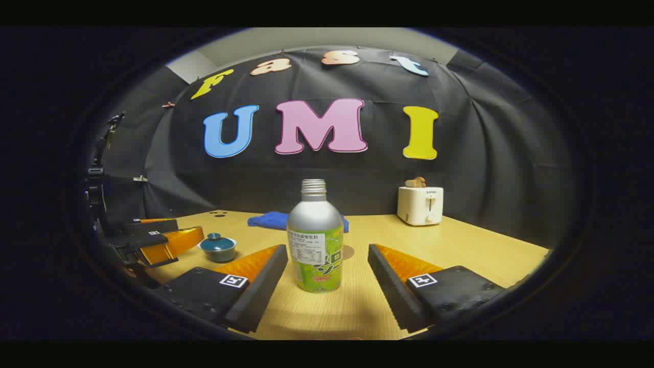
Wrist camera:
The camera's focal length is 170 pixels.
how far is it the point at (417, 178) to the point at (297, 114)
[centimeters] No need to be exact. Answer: 56 centimeters.
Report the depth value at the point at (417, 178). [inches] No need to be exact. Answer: 22 inches.
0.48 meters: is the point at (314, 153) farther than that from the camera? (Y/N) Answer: Y.
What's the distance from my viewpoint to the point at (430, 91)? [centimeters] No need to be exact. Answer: 51 centimeters.
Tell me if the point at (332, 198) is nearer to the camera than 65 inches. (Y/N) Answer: Y.
